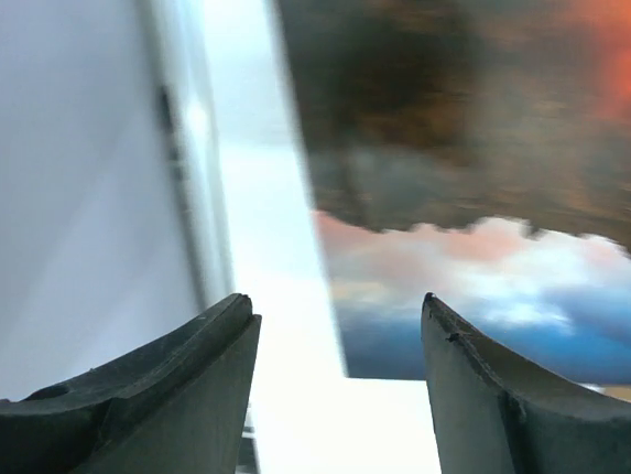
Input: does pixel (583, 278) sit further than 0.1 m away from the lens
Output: yes
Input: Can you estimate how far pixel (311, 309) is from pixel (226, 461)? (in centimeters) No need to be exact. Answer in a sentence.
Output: The straight-line distance between pixel (226, 461) and pixel (311, 309) is 14 cm.
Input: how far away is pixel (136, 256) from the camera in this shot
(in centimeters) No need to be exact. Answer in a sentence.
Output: The distance between the lens and pixel (136, 256) is 24 cm.
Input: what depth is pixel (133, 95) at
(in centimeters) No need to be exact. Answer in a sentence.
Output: Measured from the camera, pixel (133, 95) is 22 cm away.
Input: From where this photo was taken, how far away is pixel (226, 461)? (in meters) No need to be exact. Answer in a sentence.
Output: Seen from the camera, pixel (226, 461) lies at a depth of 0.12 m.
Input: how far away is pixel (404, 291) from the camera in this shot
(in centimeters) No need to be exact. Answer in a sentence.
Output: The distance from the camera to pixel (404, 291) is 23 cm.
